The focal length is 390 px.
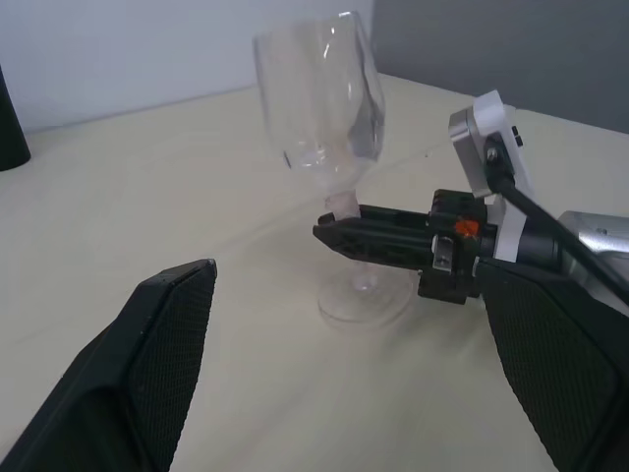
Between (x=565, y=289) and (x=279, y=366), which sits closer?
(x=565, y=289)

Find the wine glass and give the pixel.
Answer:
(323, 108)

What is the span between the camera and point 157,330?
0.066m

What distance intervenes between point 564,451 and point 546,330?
0.069 ft

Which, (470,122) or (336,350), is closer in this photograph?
(470,122)

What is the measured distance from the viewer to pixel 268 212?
384 mm

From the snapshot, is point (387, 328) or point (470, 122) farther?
point (387, 328)

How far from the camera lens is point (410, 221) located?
232 mm

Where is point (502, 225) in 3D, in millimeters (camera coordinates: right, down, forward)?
(94, -6, 191)

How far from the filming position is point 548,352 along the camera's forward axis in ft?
0.236

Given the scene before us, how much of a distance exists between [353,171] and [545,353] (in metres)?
0.153

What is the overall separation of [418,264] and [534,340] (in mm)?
143

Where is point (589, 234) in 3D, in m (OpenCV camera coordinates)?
(0.134, -0.002, 0.186)

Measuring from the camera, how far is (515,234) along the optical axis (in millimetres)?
189

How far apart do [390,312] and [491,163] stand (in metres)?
0.134

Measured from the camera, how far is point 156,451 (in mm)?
66

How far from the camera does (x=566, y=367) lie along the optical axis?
0.067m

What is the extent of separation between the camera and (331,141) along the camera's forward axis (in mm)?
203
